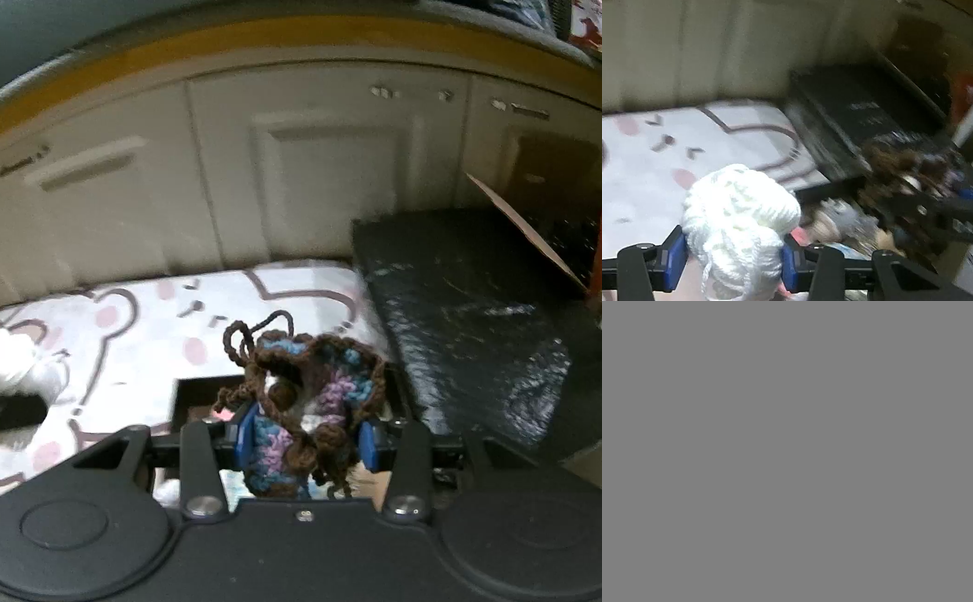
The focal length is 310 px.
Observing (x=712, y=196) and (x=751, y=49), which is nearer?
(x=712, y=196)

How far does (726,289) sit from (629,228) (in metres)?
0.250

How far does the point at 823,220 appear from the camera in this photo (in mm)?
371

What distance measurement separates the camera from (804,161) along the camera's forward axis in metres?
0.496

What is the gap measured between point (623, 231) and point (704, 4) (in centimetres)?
32.1

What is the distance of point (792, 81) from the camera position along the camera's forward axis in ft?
1.733

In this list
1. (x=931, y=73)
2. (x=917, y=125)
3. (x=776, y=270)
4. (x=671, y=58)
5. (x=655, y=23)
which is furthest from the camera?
(x=931, y=73)

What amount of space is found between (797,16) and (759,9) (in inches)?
2.84

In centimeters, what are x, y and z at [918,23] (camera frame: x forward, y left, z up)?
(62.8, -31.1, 28.8)

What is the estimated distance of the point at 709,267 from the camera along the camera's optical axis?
119 mm

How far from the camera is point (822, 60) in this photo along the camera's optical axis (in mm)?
584

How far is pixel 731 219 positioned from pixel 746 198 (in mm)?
11

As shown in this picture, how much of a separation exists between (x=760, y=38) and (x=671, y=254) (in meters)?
0.436

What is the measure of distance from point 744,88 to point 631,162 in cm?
24.2

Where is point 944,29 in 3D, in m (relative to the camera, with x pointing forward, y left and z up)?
(0.685, -0.417, 0.309)

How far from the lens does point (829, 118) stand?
1.541 feet

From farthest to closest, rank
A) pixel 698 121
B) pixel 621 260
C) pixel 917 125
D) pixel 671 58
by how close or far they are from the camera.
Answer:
pixel 917 125 > pixel 698 121 > pixel 671 58 > pixel 621 260

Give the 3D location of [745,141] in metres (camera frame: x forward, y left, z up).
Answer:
(0.481, 0.064, 0.014)

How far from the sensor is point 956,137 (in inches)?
23.09

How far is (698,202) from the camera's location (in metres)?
0.130

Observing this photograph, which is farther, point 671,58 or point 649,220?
point 671,58

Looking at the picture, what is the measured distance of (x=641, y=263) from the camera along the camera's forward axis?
83 mm
